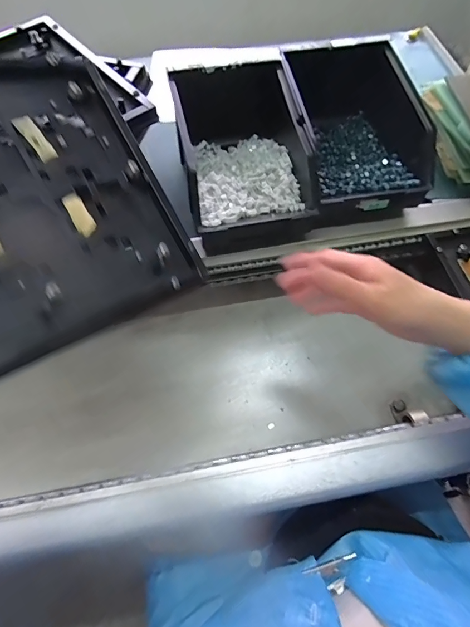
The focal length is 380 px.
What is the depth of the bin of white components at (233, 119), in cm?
51.2
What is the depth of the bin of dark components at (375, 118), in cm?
52.3
